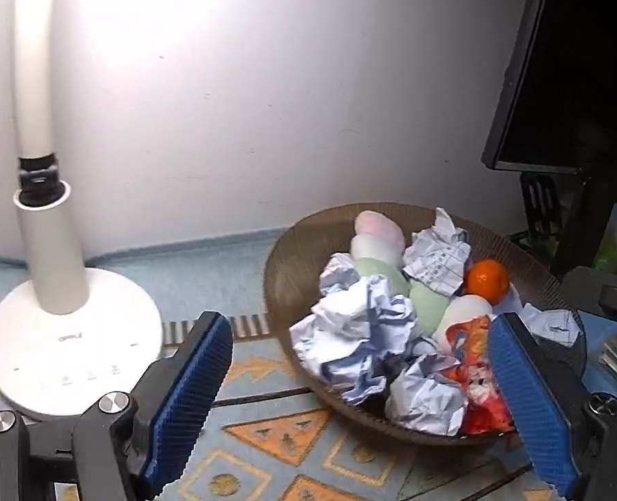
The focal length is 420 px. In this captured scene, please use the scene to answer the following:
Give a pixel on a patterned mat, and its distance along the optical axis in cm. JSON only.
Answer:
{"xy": [292, 491], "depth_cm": 24.7}

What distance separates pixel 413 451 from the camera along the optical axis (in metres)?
0.281

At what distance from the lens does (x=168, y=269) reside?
1.308ft

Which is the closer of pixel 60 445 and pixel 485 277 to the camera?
pixel 60 445

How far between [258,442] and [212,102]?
26.8 centimetres

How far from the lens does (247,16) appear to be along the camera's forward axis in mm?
299

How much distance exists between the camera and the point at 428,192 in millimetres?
467

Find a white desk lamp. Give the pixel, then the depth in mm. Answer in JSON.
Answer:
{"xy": [65, 332], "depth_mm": 295}

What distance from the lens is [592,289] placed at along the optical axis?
147mm

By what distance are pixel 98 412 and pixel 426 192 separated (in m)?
0.438

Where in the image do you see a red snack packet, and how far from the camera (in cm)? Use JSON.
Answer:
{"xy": [471, 381], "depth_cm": 25.3}

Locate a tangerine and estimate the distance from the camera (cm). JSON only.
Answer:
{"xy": [486, 281], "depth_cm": 31.1}

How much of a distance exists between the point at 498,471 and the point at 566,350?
111 mm

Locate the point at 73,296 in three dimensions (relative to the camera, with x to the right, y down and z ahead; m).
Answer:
(-0.193, 0.042, 0.309)

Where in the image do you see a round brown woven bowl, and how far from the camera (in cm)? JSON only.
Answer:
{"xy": [292, 249], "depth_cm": 36.7}

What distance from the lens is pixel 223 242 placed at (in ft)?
1.373

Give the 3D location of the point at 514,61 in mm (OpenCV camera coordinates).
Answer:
(164, -151, 286)

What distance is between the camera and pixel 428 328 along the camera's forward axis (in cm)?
31.0

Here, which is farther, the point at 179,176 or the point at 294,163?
the point at 294,163

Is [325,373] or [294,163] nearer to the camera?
[325,373]

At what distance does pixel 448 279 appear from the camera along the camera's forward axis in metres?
0.319

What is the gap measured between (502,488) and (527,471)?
1.11 inches
